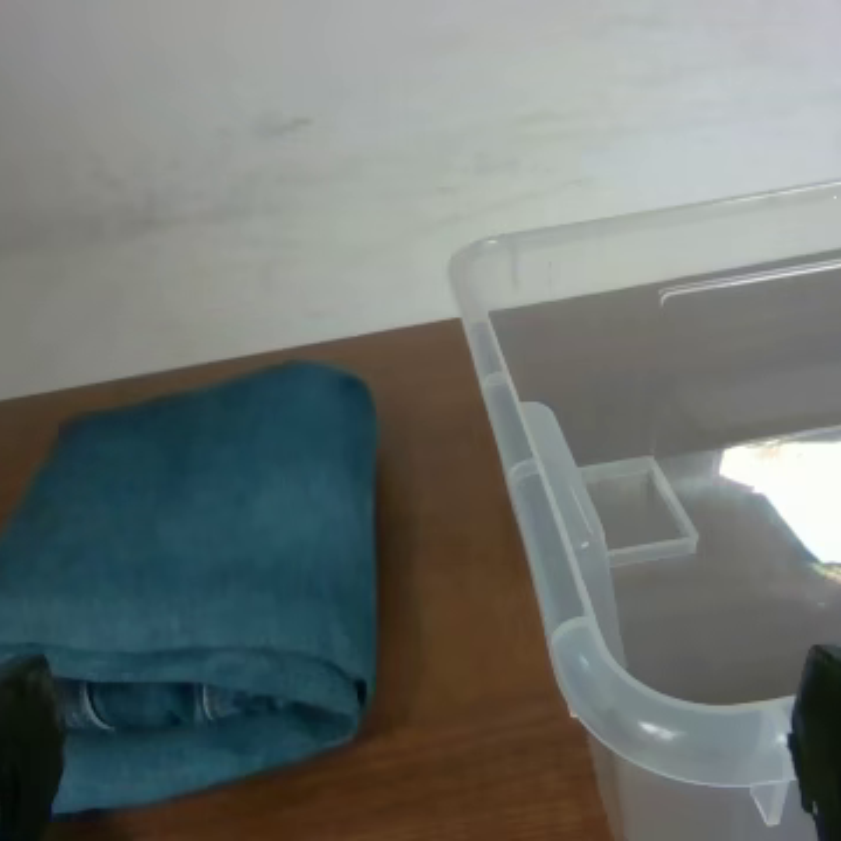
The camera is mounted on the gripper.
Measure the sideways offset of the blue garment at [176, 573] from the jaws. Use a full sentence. The arm's lateral step to align the jaws with the blue garment at [176, 573] is 10.8 centimeters left.
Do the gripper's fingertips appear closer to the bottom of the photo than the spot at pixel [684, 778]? No.
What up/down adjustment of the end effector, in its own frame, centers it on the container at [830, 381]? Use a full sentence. The up/down move of the end effector in its own frame that lines it up with the container at [830, 381] is 8.1 centimeters down.
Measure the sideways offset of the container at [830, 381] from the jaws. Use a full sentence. The arm's lateral step to align the jaws with the container is 20.6 centimeters right.
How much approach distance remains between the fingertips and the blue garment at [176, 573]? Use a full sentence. Looking down the gripper's axis, the fingertips are behind the blue garment at [176, 573] by 18.6 centimeters.
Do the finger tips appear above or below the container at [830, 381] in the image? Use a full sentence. The finger tips appear below the container at [830, 381] in the image.
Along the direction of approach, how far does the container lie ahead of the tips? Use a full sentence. Ignoring sideways offset, the container is ahead of the fingertips along the tool axis by 29.2 centimeters.
